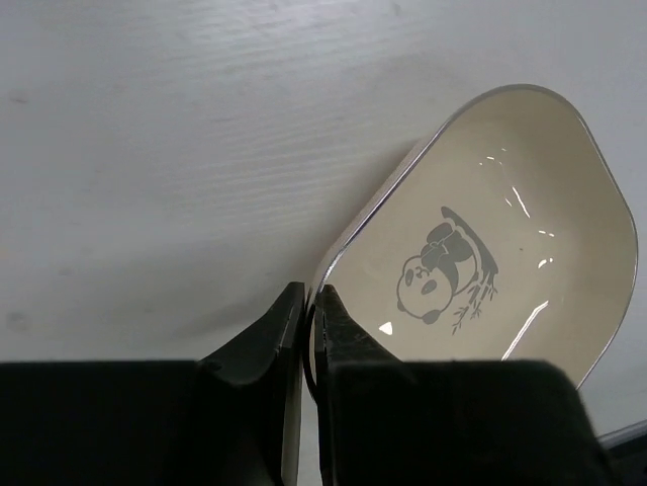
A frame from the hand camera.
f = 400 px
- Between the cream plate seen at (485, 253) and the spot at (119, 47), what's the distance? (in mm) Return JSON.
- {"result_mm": 169}
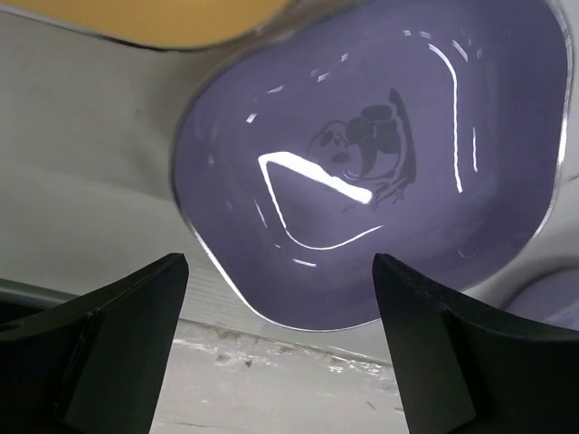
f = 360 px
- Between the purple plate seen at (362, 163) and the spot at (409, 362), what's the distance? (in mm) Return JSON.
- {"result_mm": 94}
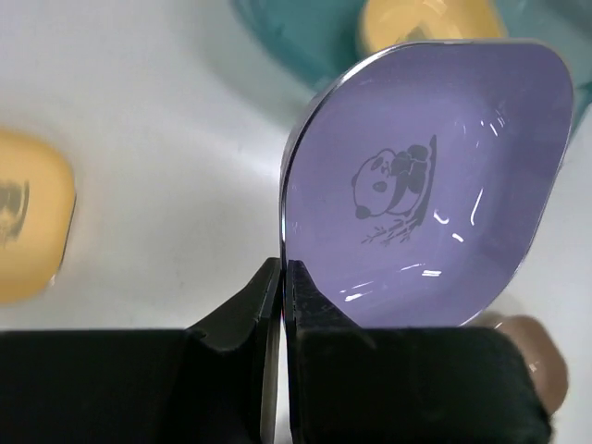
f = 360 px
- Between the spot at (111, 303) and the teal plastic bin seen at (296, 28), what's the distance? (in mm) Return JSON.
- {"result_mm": 333}
